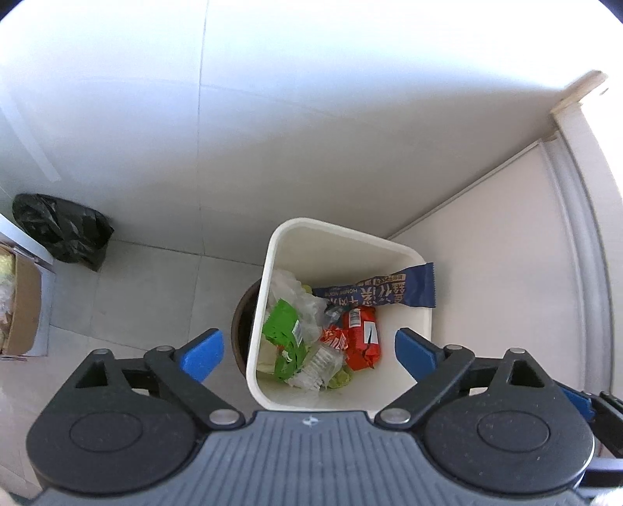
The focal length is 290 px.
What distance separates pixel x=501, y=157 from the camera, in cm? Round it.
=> About 25 centimetres.
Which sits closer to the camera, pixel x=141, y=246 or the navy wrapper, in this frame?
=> The navy wrapper.
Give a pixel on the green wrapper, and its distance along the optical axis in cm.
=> x=282, y=325, 31 centimetres
